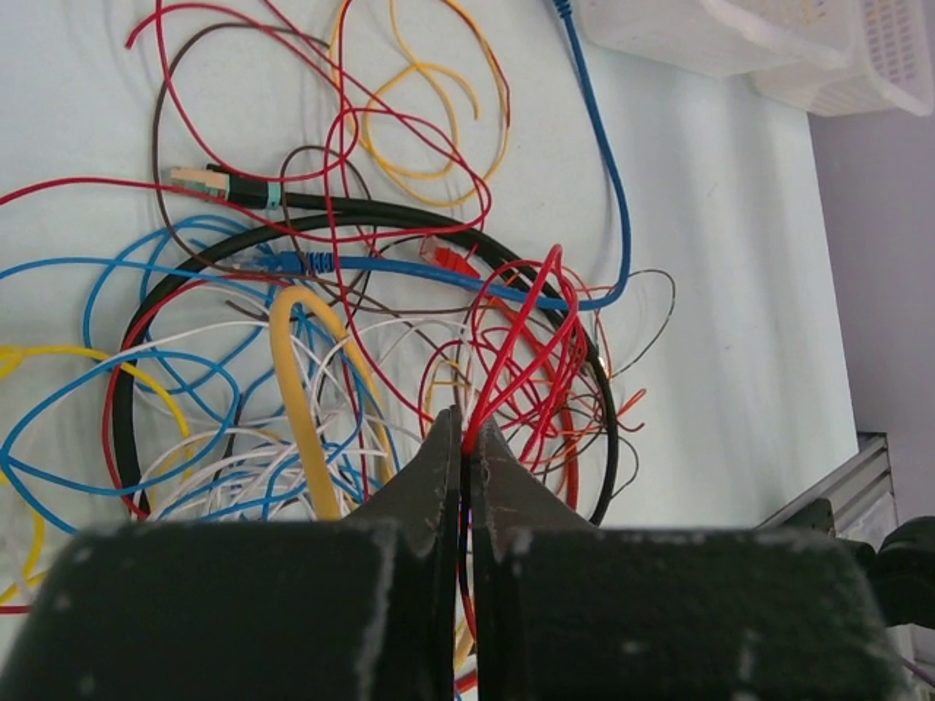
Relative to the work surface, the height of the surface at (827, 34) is 9.1 centimetres.
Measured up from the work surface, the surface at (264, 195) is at 1.5 centimetres.
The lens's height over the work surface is 25.2 centimetres.
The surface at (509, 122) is 0.0 centimetres above the work surface.
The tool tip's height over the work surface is 13.2 centimetres.
